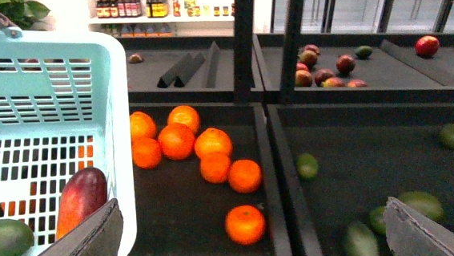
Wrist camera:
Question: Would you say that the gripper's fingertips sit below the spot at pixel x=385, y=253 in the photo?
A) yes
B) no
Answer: B

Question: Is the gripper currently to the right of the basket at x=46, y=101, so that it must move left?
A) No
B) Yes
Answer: B

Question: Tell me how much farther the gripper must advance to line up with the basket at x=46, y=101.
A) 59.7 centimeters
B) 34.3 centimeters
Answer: B

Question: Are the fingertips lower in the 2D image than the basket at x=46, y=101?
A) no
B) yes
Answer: B

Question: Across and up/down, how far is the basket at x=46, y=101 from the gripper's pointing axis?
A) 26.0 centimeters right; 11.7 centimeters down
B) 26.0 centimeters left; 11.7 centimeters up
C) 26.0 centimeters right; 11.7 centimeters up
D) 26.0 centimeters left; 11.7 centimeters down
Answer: D

